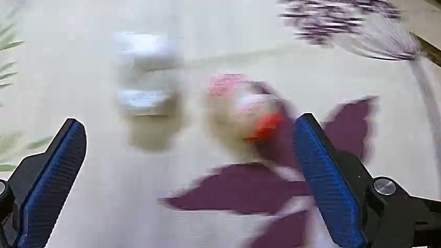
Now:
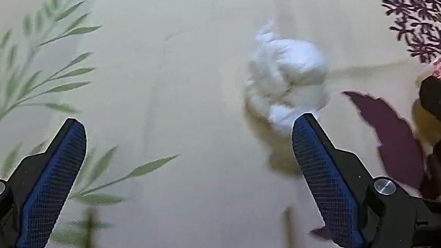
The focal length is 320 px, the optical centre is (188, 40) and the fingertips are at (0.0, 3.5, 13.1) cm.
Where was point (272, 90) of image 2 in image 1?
[122, 77]
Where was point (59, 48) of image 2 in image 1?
out of view
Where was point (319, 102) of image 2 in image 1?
[169, 85]
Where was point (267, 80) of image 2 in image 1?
[121, 69]
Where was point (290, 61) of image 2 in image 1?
[133, 51]
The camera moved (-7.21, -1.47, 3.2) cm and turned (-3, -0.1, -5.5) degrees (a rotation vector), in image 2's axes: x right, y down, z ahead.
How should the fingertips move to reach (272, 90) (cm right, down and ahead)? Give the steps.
Same point in image 1: (122, 77)
Lens distortion: small
With the camera's turn undone = (122, 77) rotated by (3, 0.1, 5.5) degrees = (120, 54)
Disparity in x = 120 - 272 = -152 px
Pixels from centre = 120 - 188 = -68 px
Depth = (focal length · move right - pixels from centre · move ahead) / disparity = (320 · (-7.21) - (-68) · 3.2) / (-152) = (-2307.2 - (-217.6)) / (-152) = -2089.6 / (-152) = 13.7 cm
Right of the camera ≈ 3.8 cm
Down from the camera ≈ 2.3 cm
Offset = (right, down, depth) - fingertips = (3.8, 2.3, 13.7) - (0.0, 3.5, 13.1) = (3.8, -1.2, 0.6) cm
Between the fingers? maybe
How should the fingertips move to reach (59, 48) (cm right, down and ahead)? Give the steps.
Same point in image 1: out of view, so can't triangulate
Depth by eye ≈ 18.0 cm
Right of the camera ≈ -7.7 cm
Down from the camera ≈ 0.5 cm
Offset = (right, down, depth) - fingertips = (-7.7, 0.5, 18.0) - (0.0, 3.5, 13.1) = (-7.7, -3.0, 4.9) cm
Between the fingers? no
